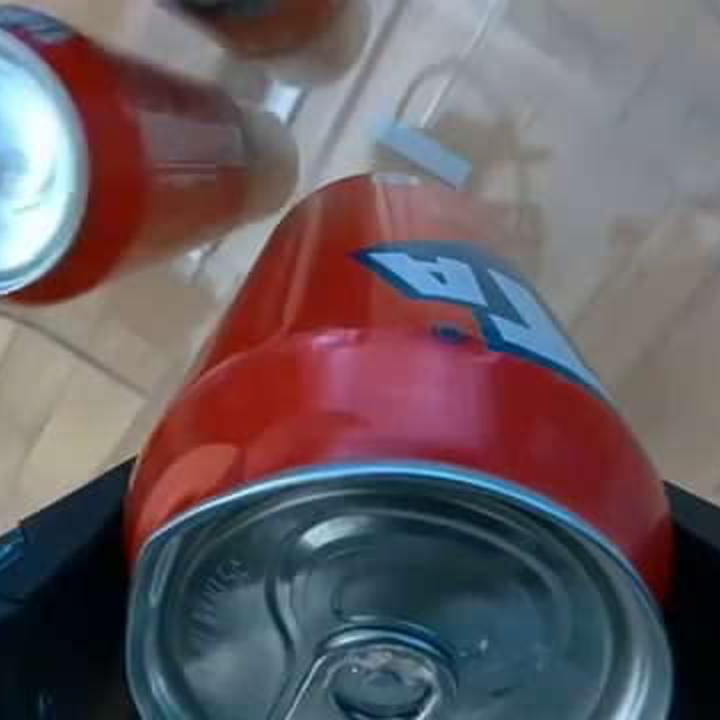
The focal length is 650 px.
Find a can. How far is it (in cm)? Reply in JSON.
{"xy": [397, 519], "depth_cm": 6.5}
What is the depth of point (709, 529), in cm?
7.4
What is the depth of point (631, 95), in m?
0.21
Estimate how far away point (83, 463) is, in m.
0.28
